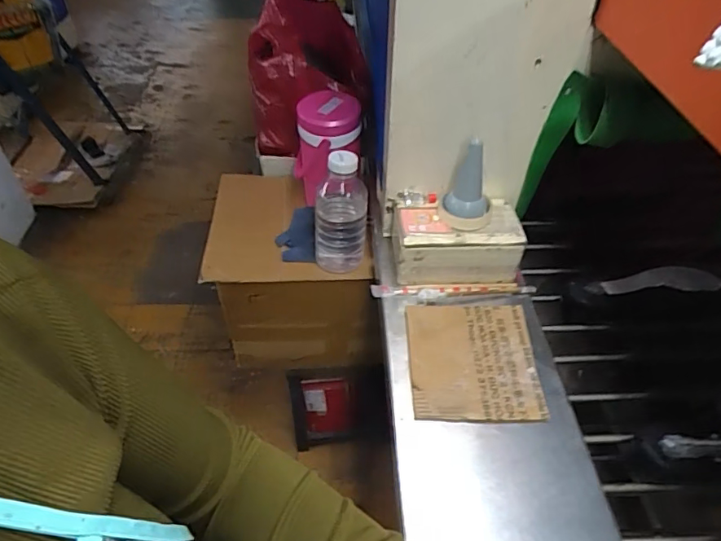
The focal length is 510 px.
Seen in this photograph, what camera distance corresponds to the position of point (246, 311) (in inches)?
40.41

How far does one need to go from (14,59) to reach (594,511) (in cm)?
242.9

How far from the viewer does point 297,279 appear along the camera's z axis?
3.177 feet

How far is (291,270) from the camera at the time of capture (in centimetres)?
98.0

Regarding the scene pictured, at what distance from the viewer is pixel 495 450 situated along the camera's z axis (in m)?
0.630

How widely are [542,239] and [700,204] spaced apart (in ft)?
1.100

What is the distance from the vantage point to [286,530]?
341 millimetres

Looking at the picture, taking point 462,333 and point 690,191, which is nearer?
point 462,333

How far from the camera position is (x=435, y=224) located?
80.7 cm

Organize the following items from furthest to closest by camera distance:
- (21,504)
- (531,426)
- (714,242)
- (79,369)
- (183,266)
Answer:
(183,266) > (714,242) > (531,426) > (79,369) > (21,504)

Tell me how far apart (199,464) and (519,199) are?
2.346ft

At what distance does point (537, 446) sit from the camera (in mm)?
630

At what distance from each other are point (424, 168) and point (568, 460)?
1.569ft

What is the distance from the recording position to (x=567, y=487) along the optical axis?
59.3 centimetres

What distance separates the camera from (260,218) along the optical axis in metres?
1.072

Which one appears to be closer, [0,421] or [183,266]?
[0,421]

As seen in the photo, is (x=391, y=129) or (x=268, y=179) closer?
(x=391, y=129)

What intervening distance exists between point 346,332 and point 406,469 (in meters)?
0.474

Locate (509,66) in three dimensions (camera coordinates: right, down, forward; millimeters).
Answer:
(206, -282, 702)

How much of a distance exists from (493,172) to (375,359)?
0.516m

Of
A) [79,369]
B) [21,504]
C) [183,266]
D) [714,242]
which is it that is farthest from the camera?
[183,266]

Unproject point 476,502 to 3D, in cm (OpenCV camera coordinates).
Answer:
(13.3, 26.7, 58.5)

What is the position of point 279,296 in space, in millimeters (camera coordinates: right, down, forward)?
(-158, 52, 992)
